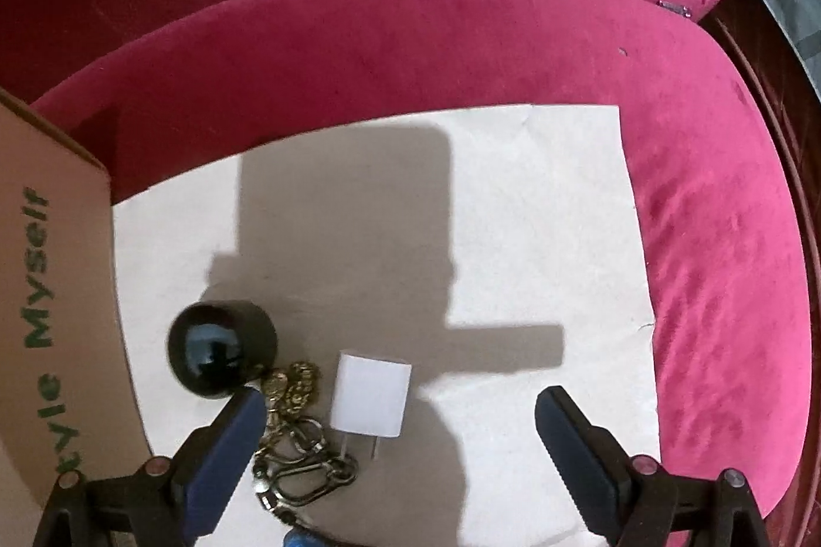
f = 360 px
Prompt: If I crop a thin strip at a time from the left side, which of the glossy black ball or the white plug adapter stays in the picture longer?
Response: the white plug adapter

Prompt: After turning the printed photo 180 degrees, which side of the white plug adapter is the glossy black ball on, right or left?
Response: right

